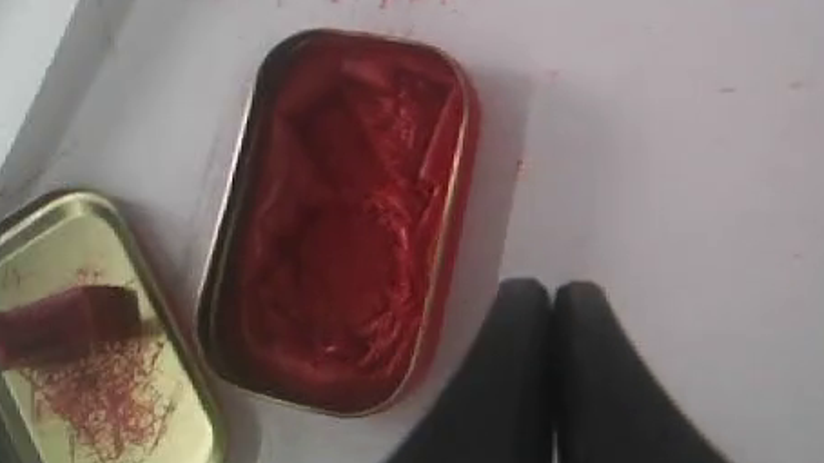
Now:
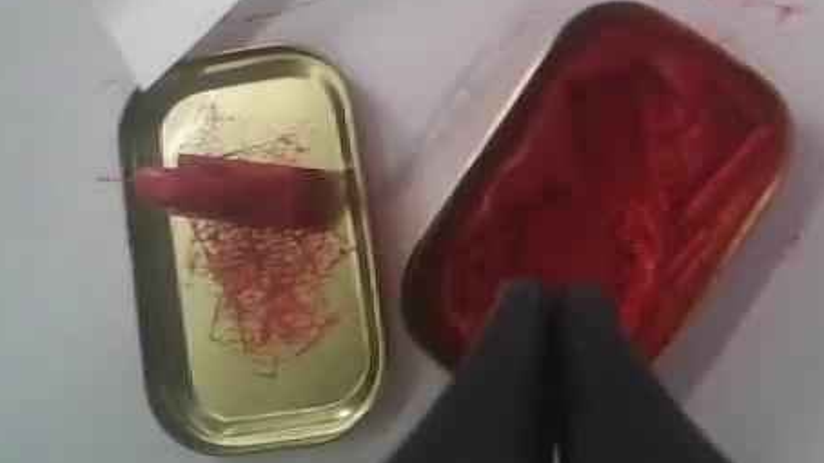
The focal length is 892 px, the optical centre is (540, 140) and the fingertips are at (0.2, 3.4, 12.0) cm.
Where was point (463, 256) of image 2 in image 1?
[256, 300]
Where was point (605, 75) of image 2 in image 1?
[316, 99]
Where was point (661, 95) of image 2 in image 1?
[368, 96]
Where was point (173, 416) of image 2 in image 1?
out of view
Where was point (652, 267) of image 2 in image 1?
[405, 234]
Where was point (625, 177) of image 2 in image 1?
[364, 174]
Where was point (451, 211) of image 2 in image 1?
[227, 266]
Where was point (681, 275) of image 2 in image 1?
[433, 230]
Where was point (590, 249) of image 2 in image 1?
[355, 244]
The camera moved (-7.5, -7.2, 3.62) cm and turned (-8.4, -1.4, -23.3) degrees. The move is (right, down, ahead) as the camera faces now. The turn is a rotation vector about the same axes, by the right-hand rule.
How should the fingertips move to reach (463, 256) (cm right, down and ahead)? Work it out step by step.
Same point in image 1: (256, 300)
Lens distortion: small
Without the rotation = (256, 300) rotated by (8.4, 1.4, 23.3) degrees = (267, 52)
Shift in y = 52 - 256 = -204 px
Pixels from centre = 52 - 140 = -88 px
Depth = (focal length · move down - pixels from centre · move ahead) / shift = (892 · (-7.2) - (-88) · 3.62) / (-204) = (-6422.4 - (-318.56)) / (-204) = -6103.84 / (-204) = 29.9 cm
Right of the camera = (x - centre x) · depth / focal length = (463 - 540) · 29.9 / 892 = -2.6 cm
Down from the camera = (y - centre y) · depth / focal length = (256 - 140) · 29.9 / 892 = 3.9 cm
Offset = (right, down, depth) - fingertips = (-2.6, 3.9, 29.9) - (0.2, 3.4, 12.0) = (-2.8, 0.5, 17.9) cm
Between the fingers? no
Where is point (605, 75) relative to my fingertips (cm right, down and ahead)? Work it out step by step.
Same point in image 1: (316, 99)
Lens distortion: small
Without the rotation = (316, 99) rotated by (8.4, 1.4, 23.3) degrees = (395, -113)
Shift in x = 395 - 605 = -210 px
Pixels from centre = 395 - 540 = -145 px
Depth = (focal length · move right - pixels from centre · move ahead) / shift = (892 · (-7.5) - (-145) · 3.62) / (-210) = (-6690 - (-524.9)) / (-210) = -6165.1 / (-210) = 29.4 cm
Right of the camera = (x - centre x) · depth / focal length = (605 - 540) · 29.4 / 892 = 2.1 cm
Down from the camera = (y - centre y) · depth / focal length = (75 - 140) · 29.4 / 892 = -2.1 cm
Offset = (right, down, depth) - fingertips = (2.1, -2.1, 29.4) - (0.2, 3.4, 12.0) = (1.9, -5.5, 17.4) cm
Between the fingers? no
